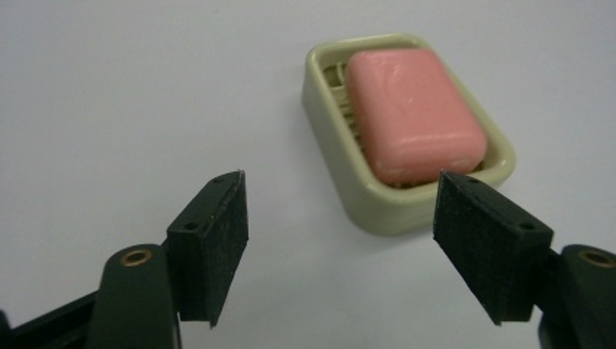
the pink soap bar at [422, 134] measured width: 54 mm.
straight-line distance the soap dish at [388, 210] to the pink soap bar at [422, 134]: 38 mm.
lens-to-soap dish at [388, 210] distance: 145 mm.
